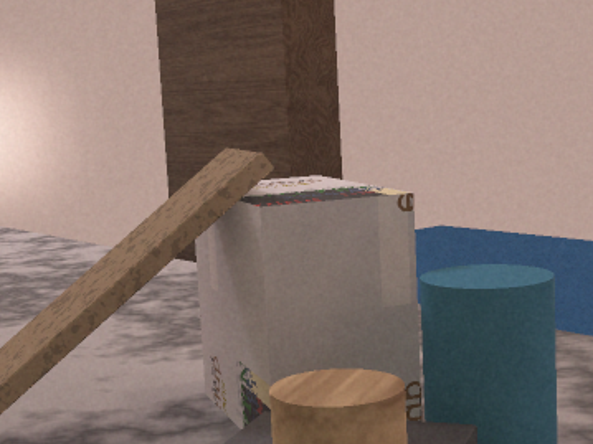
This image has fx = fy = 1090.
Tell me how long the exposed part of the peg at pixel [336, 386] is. 0.024 metres
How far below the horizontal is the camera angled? 7 degrees
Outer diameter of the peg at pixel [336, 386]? 0.031 metres
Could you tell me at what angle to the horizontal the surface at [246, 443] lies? 0 degrees
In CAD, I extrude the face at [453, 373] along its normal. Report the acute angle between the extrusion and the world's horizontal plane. 0 degrees
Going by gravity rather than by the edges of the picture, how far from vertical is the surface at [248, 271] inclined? 0 degrees
